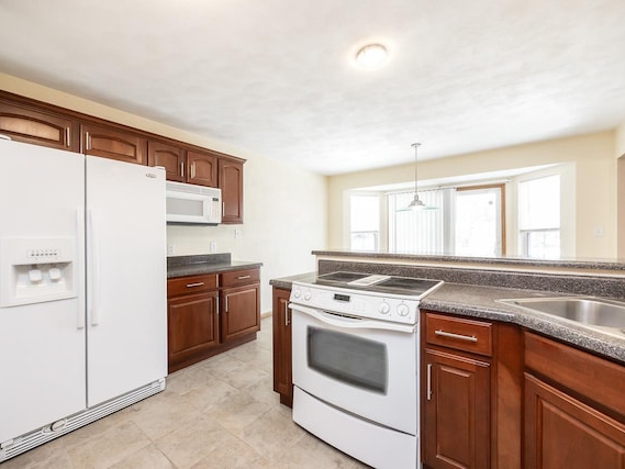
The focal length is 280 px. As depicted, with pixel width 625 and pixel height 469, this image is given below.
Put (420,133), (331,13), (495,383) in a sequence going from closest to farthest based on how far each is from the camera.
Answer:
(495,383)
(331,13)
(420,133)

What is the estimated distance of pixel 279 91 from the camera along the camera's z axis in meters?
2.36

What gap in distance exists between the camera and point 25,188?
155 cm

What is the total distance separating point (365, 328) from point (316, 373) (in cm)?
47

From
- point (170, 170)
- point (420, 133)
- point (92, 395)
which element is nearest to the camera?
point (92, 395)

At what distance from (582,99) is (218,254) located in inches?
156

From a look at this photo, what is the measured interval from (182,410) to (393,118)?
3144 mm

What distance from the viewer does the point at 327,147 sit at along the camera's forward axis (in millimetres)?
3881

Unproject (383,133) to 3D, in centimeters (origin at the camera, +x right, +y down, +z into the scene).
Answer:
(83, -119, 336)

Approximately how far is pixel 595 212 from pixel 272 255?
4.14 metres

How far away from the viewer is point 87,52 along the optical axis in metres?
1.78

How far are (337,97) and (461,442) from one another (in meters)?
2.48

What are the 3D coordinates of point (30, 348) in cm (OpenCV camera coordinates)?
(-160, 65, 157)

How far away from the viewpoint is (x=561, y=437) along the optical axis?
3.49ft

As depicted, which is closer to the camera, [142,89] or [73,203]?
[73,203]

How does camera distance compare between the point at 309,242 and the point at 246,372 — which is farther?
the point at 309,242

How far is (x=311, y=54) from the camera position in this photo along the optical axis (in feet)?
6.13

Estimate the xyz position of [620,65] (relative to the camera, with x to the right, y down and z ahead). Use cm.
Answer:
(216, -119, 207)

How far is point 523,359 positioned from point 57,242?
2495 millimetres

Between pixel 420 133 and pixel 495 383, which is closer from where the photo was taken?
pixel 495 383

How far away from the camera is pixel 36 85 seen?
2143 mm

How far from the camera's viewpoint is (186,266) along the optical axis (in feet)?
10.0

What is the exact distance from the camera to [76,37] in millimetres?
1650
